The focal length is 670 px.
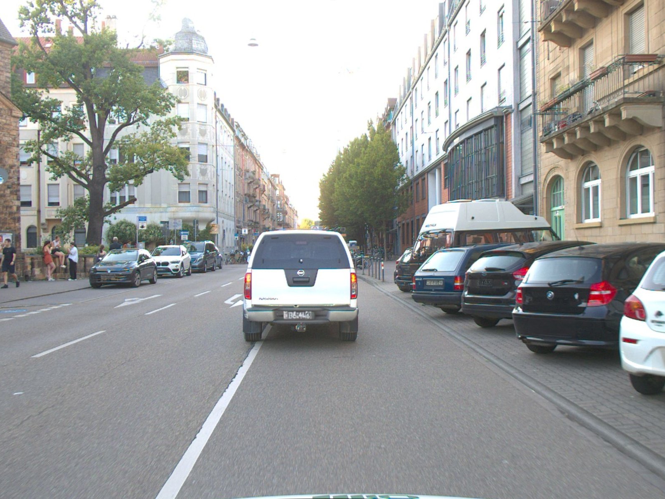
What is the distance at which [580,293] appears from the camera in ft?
26.8

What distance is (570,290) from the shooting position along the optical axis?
27.0 ft

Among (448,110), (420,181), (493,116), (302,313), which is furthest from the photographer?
(420,181)

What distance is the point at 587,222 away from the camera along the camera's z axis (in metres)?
21.7

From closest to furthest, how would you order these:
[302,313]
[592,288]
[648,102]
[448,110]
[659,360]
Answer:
[659,360], [592,288], [302,313], [648,102], [448,110]

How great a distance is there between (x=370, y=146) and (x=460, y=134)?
20.5 m

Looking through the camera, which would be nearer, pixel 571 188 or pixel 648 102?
pixel 648 102

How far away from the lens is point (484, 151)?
3392 centimetres

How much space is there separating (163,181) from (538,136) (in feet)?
141

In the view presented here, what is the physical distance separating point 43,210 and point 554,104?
53.0 meters

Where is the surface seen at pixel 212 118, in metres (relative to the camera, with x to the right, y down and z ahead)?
(-11.50, -11.90, 64.02)

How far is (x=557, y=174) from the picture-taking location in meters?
26.1

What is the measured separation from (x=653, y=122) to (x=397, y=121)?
6154cm

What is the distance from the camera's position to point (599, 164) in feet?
68.3

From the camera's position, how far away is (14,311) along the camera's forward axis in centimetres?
1675

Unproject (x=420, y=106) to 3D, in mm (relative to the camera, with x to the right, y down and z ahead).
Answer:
(7849, -12144, 59884)

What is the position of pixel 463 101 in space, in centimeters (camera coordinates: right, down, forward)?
(823, -888, 4223)

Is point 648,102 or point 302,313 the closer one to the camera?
point 302,313

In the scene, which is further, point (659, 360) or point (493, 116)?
point (493, 116)

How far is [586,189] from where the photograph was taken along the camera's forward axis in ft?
74.4

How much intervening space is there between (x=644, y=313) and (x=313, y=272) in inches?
185

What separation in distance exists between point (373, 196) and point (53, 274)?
1254 inches

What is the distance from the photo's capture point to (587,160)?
21.8 meters
